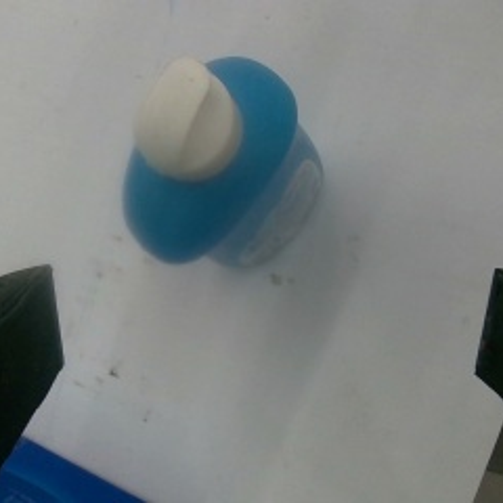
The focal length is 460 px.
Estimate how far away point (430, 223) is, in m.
0.29
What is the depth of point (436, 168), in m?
0.29
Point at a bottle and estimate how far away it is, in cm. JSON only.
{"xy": [223, 172], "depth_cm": 14.6}
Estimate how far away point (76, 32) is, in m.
0.36
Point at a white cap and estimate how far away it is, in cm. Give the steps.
Pixel: (189, 118)
Endpoints: (157, 170), (221, 82)
Size in the image = √((221 − 157)² + (170 − 82)²) = 109 px
Actual size ≈ 3.2 cm
Depth = focal length × actual size / size in the image = 460 × 3.2 / 109 = 13.5 cm
